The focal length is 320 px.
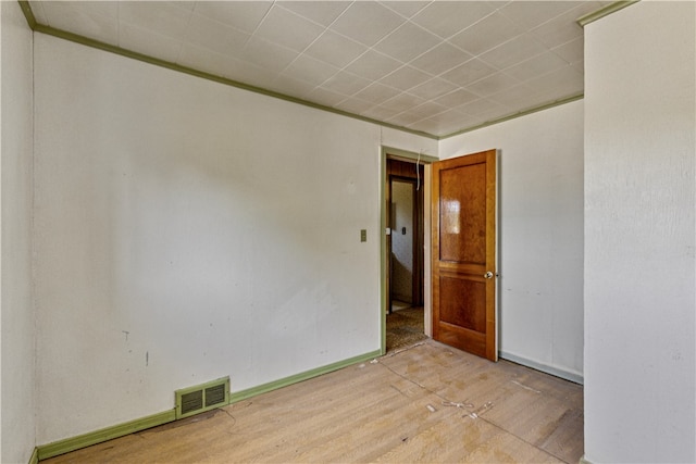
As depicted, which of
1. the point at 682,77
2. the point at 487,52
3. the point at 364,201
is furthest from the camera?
the point at 364,201

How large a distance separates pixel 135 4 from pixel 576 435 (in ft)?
11.7

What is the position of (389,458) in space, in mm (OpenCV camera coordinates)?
(242, 1308, 1872)

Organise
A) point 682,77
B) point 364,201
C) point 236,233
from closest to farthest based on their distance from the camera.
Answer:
point 682,77 → point 236,233 → point 364,201

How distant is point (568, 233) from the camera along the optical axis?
110 inches

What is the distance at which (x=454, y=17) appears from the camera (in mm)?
1733

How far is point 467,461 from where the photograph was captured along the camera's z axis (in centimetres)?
184

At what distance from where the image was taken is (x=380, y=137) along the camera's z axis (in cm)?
338

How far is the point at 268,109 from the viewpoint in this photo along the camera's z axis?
264 cm

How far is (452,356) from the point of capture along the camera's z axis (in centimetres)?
332

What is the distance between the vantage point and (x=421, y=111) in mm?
3062

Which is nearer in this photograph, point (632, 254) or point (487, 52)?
point (632, 254)

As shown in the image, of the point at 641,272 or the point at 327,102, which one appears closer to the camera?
the point at 641,272

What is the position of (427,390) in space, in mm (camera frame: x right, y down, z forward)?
(651, 1293, 2637)

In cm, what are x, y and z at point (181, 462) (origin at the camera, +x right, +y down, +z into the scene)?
(-95, 131, 183)

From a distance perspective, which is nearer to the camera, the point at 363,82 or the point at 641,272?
the point at 641,272

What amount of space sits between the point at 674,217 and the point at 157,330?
9.64 feet

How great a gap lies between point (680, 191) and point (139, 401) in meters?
3.19

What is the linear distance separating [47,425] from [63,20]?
7.42ft

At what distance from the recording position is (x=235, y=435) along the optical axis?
2078 mm

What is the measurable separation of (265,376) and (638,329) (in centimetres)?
243

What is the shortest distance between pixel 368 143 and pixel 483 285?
1.84 m

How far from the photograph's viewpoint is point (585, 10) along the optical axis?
166 centimetres
